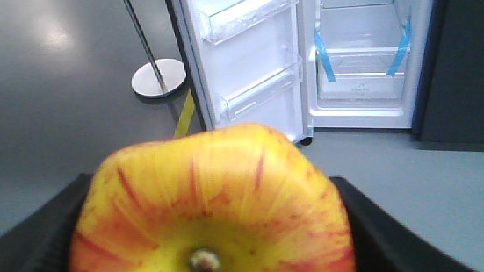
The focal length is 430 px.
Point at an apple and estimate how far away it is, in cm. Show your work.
Position in the image: (210, 235)
Edges: (77, 223), (348, 223)
Apparent size = 348 - 77 = 271 px
True size ≈ 5.8 cm
Distance = focal length · true size / apparent size = 430 · 5.8 / 271 = 9.2 cm
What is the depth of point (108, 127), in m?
1.918
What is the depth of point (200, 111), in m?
1.252
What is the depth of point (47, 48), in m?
2.524
